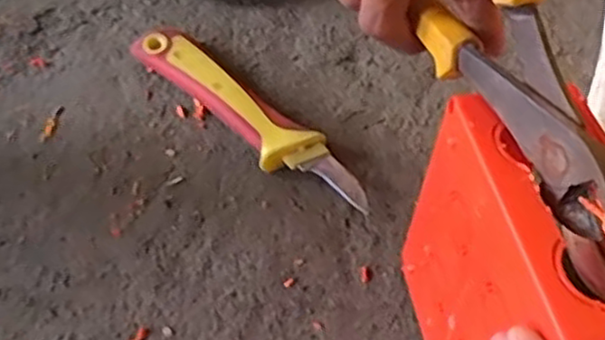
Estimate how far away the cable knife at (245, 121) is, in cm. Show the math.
Edges: (137, 39), (369, 207)
Real size parallel to the image plane ≈ 16.3 cm
Size in the image = √((369 - 137)² + (207 - 39)²) = 286 px
Focal length ≈ 710 px
Distance = focal length · real size / size in the image = 710 · 16.3 / 286 = 40.5 cm
